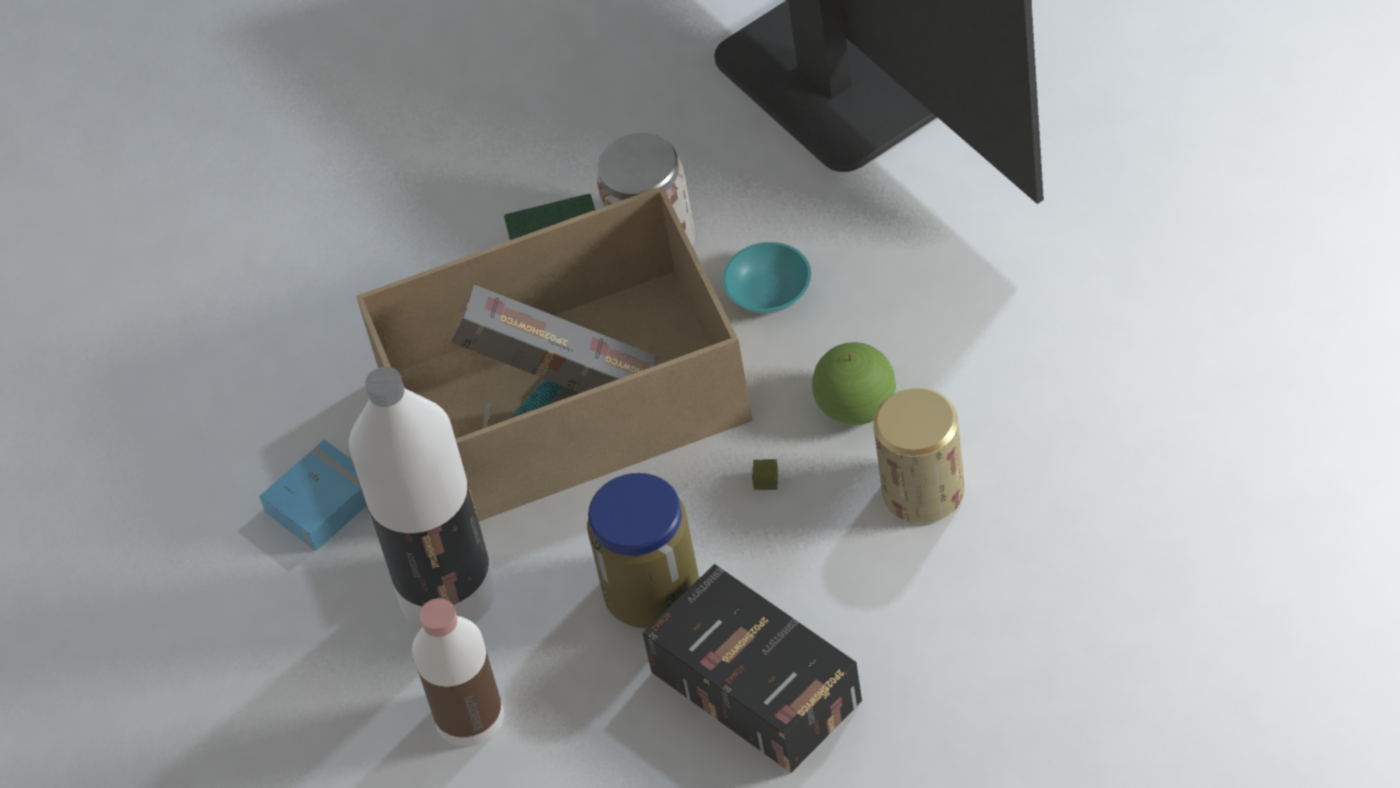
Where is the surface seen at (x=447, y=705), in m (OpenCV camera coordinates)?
(-0.215, 0.265, 3.041)

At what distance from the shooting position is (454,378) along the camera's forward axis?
10.946 ft

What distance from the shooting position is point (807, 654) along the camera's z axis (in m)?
3.033

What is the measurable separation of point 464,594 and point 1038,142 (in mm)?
658

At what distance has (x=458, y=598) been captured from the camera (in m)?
3.131

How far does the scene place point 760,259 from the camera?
11.056 ft

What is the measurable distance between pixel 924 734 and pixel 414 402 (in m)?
0.519

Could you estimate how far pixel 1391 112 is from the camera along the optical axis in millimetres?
3404

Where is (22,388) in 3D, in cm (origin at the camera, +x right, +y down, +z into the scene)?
(-64.4, -0.5, 339.4)

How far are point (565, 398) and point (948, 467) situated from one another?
0.393 metres

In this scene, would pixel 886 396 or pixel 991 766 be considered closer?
pixel 991 766

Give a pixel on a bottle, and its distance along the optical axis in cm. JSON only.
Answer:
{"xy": [456, 676], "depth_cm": 300.6}

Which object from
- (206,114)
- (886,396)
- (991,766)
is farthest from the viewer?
(206,114)

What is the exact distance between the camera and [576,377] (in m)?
3.242

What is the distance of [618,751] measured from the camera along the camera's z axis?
3.071 metres

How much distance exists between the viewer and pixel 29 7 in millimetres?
3704

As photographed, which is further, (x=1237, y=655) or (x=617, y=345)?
(x=617, y=345)

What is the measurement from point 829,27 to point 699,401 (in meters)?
0.422
